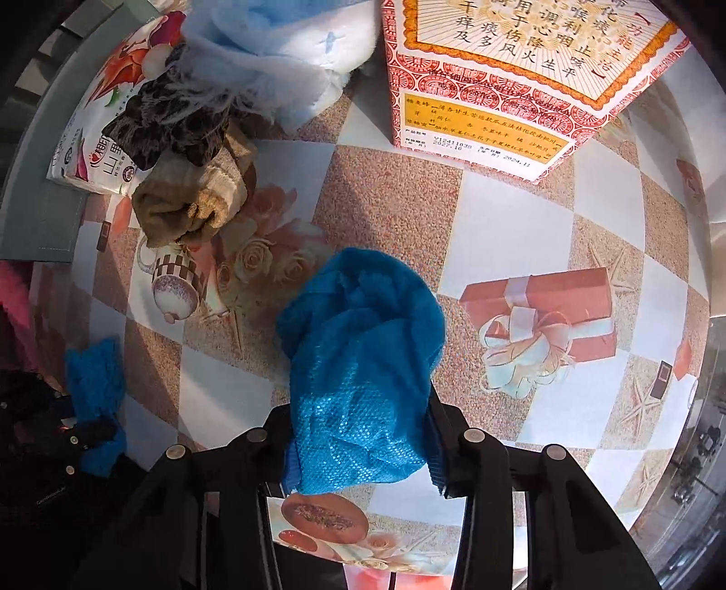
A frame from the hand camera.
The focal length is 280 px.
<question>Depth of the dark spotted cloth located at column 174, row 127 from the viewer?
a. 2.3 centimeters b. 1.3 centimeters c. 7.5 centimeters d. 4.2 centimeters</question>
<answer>c. 7.5 centimeters</answer>
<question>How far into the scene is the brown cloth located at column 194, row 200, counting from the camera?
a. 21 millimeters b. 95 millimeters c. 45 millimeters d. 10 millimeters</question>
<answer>b. 95 millimeters</answer>
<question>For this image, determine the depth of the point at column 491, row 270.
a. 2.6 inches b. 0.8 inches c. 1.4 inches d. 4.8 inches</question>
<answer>d. 4.8 inches</answer>
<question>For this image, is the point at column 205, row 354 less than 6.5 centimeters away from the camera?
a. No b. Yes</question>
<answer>a. No</answer>
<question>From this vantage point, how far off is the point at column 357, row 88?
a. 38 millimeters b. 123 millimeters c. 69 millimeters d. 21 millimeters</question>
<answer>b. 123 millimeters</answer>
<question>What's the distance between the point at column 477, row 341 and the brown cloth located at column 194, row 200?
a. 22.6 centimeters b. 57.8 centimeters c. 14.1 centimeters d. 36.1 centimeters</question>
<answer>c. 14.1 centimeters</answer>
